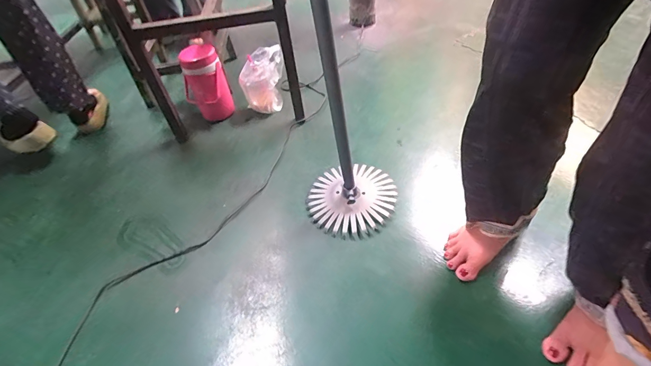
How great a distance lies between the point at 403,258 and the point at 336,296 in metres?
0.154

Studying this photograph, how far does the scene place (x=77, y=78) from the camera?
104.5cm

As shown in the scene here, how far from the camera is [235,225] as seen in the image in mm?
791

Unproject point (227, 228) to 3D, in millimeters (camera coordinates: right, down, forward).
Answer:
(-225, 104, 786)

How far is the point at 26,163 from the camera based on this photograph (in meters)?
1.066

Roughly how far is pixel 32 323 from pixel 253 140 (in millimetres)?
647

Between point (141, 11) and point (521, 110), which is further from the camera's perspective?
point (141, 11)

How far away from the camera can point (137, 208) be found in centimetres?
85.1

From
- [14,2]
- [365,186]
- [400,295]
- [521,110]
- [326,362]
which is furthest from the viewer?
[14,2]

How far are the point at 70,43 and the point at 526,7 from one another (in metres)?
1.875

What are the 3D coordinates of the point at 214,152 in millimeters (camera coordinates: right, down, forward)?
(-328, -90, 1014)

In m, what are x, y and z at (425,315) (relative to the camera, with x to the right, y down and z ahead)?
(0.179, 0.237, 0.614)

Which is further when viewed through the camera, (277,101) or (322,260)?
(277,101)

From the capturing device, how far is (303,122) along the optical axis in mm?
1053

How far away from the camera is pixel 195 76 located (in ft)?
3.273

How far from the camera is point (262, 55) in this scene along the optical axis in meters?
1.027

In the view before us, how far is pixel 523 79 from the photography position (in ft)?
1.271

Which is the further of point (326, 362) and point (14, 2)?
point (14, 2)

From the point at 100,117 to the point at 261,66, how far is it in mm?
628

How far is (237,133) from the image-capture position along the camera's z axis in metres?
1.072

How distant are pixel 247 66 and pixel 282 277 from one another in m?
0.659

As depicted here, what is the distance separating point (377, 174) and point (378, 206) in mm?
113

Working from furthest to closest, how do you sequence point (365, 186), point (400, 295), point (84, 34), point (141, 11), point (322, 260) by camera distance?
1. point (84, 34)
2. point (141, 11)
3. point (365, 186)
4. point (322, 260)
5. point (400, 295)
